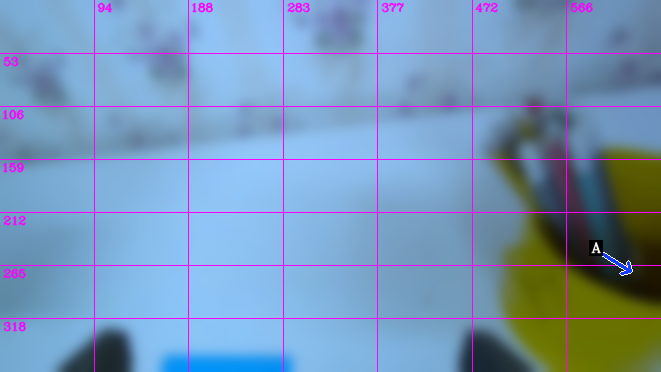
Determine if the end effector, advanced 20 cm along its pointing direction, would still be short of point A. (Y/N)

N

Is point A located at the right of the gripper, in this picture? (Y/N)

Y

